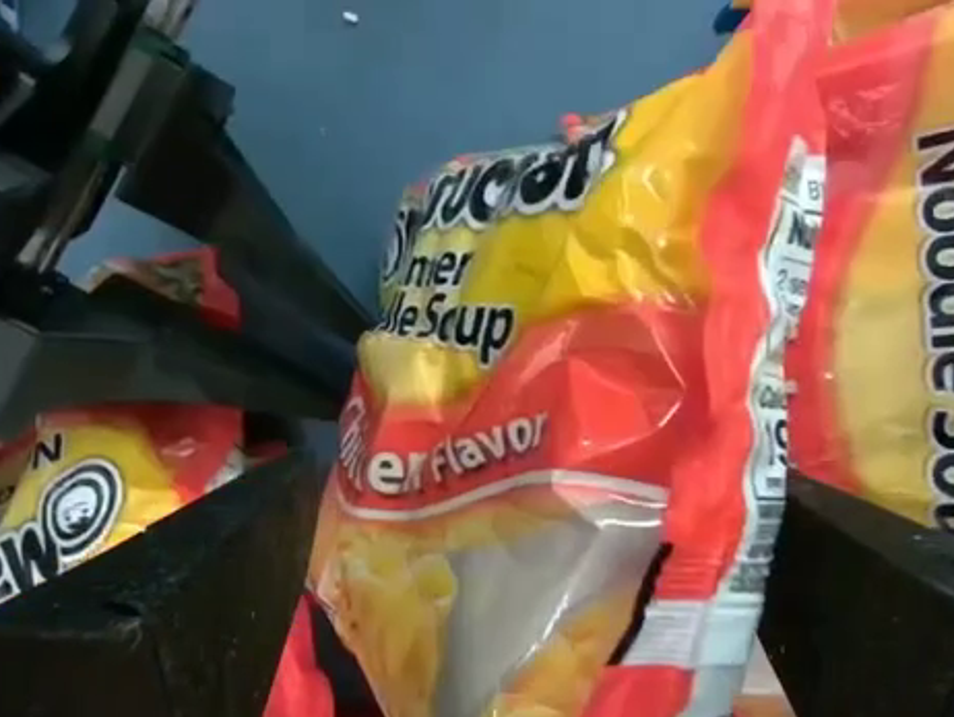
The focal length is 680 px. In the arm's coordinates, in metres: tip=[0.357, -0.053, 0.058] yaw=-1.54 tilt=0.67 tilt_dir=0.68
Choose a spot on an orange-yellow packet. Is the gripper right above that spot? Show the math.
Orange-yellow packet: pixel (519, 455)
Where the gripper would land: (531, 485)
Offset right in the image ≈ 0.002 m
Offset up in the image ≈ 0.005 m
Image right, in the arm's axes = (cos(yaw), sin(yaw)) = (cos(-1.54), sin(-1.54)) = (0.031, -1.000)
Image up, in the arm's axes = (-sin(yaw), cos(yaw)) = (1.000, 0.031)
Move = offset right × image right + offset up × image up = 0.002 × (0.031, -1.000) + 0.005 × (1.000, 0.031) = (0.005, -0.002) m
Goal = tip + move = (0.357, -0.053) + (0.005, -0.002) = (0.362, -0.055) m
Distance to move = √(0.005² + (-0.002)²) = 0.005 m
Lined up (within 0.02 m)? 0.005 < 0.02, so yes
